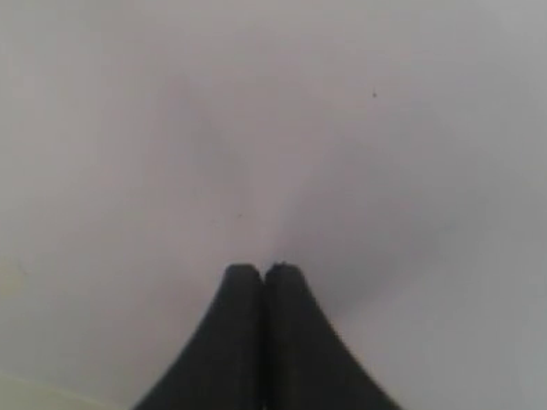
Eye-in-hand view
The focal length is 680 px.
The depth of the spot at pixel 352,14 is 14.9 centimeters.
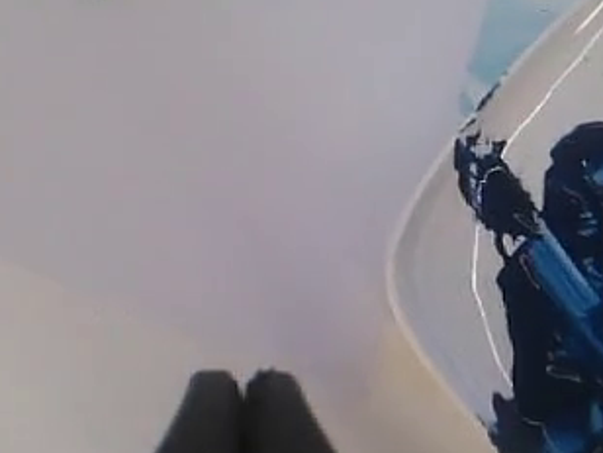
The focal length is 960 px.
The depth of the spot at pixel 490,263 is 37.2 centimeters.
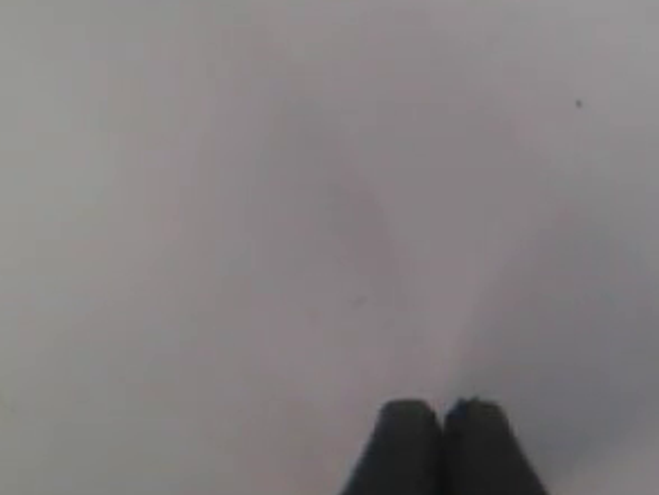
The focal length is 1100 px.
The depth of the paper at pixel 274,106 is 13.6 centimeters.
